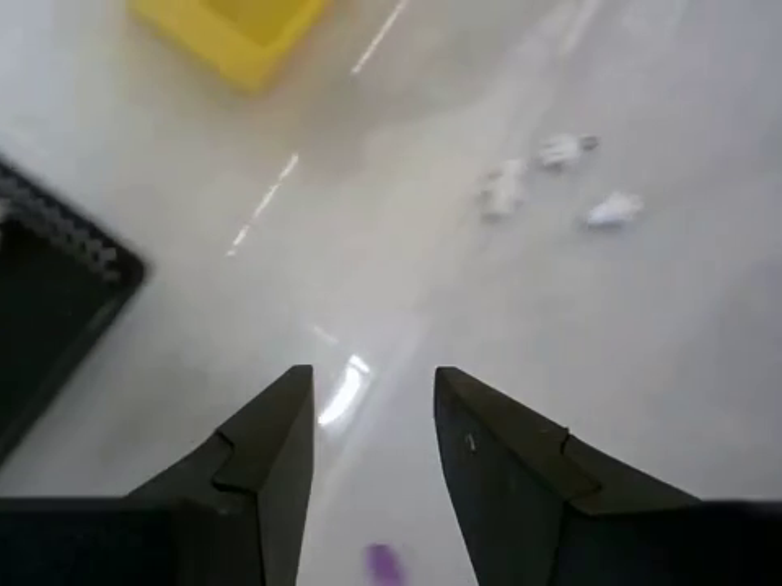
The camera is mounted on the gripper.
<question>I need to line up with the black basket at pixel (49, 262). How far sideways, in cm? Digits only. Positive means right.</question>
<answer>-14</answer>
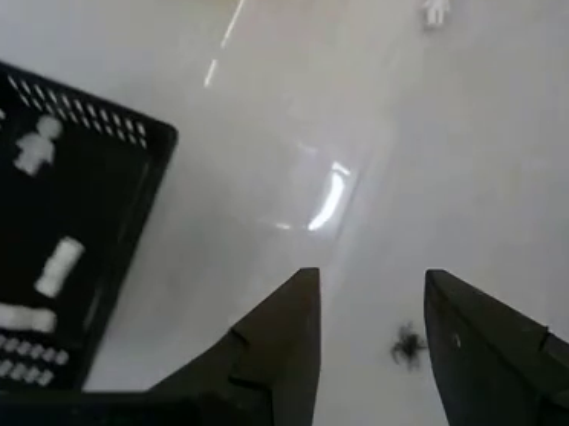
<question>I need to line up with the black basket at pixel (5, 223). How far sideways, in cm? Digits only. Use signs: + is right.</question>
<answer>-20</answer>
